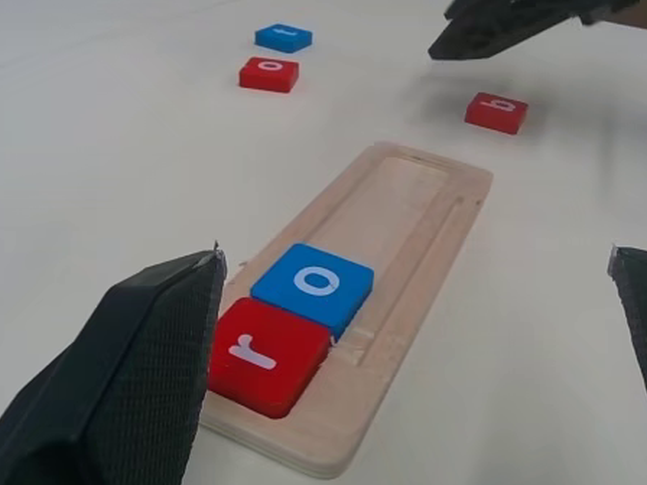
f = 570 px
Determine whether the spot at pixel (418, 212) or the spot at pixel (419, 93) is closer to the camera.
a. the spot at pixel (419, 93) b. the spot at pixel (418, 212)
b

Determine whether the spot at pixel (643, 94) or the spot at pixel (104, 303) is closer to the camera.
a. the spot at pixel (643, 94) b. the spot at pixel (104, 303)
b

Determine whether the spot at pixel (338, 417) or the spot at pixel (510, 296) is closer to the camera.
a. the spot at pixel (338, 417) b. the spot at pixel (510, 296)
a

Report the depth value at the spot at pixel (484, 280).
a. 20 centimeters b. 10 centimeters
a

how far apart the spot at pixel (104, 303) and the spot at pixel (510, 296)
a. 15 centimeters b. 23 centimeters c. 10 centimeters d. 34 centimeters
a

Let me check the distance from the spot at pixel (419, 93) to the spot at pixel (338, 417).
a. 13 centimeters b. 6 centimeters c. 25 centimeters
c

